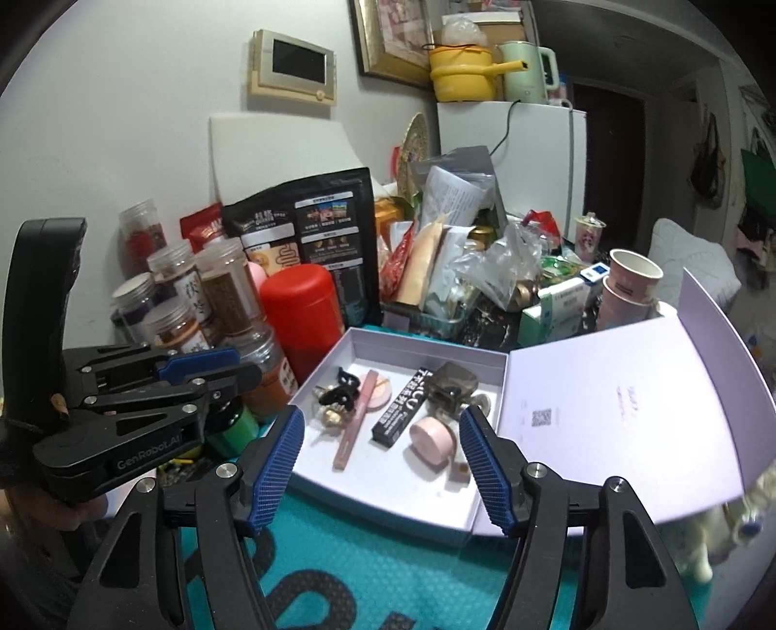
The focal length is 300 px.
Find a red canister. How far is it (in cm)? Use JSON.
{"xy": [300, 303], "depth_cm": 34.9}
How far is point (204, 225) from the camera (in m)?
0.389
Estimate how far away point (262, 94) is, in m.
0.382
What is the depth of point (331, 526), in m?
0.248
